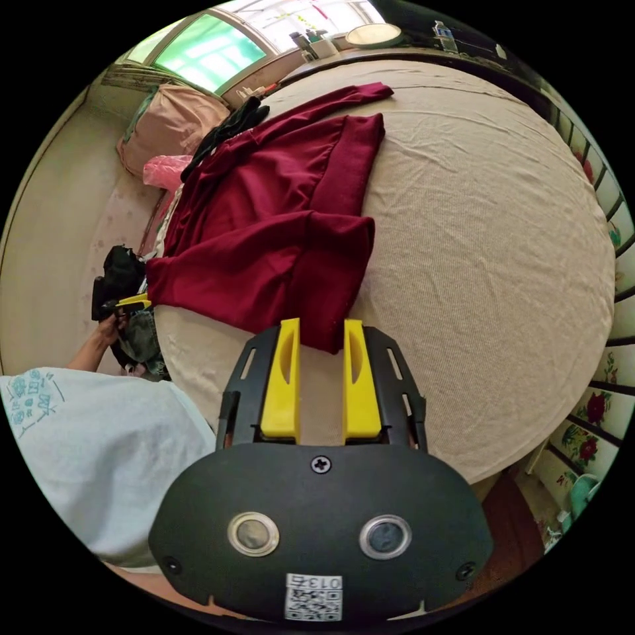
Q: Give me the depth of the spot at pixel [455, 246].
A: approx. 5.1 inches
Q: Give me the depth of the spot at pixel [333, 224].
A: approx. 5.9 inches
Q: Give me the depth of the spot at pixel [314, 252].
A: approx. 6.7 inches
